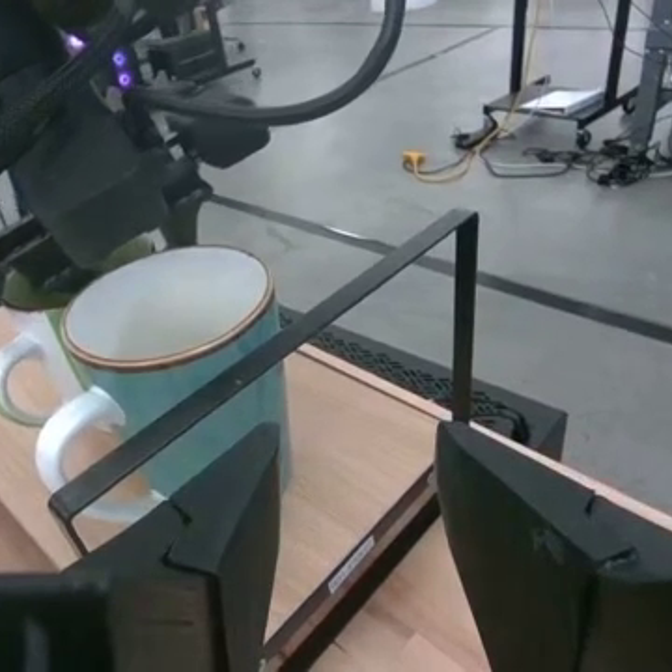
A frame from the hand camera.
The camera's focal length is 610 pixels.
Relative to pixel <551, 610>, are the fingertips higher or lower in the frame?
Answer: higher
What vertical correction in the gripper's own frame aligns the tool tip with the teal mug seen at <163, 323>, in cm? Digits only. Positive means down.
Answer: 3
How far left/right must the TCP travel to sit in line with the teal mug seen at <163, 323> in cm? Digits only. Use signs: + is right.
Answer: -7
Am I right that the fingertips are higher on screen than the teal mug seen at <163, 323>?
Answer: no
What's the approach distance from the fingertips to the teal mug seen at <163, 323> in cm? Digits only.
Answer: 16
